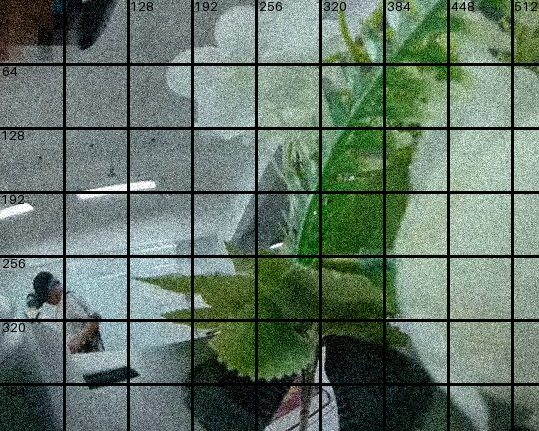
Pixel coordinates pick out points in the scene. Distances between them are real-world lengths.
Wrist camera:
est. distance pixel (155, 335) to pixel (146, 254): 1.4 m
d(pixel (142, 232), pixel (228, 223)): 1.6 m
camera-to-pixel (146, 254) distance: 3.2 m
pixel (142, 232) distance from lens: 3.2 m
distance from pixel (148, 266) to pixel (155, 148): 2.0 m
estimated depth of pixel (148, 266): 3.2 m
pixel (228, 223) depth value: 3.7 m
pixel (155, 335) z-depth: 2.8 m
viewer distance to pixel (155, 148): 2.9 m
